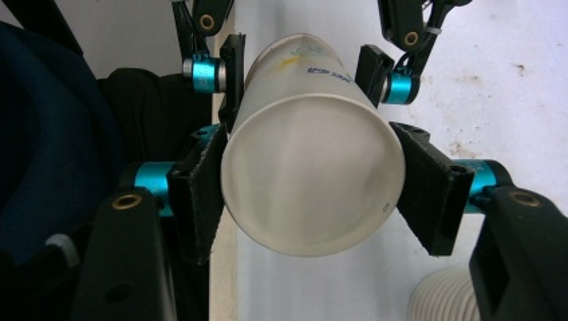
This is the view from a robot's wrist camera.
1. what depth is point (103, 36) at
The camera is 98.0 cm from point (103, 36).
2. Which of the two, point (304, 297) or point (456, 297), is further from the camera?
Point (304, 297) is further.
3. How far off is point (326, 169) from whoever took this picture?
Point (326, 169) sits about 8.2 cm away.
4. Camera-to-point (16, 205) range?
About 19.3 cm from the camera.
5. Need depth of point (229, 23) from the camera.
25.6 cm from the camera.
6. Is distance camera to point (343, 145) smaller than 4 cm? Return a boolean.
False
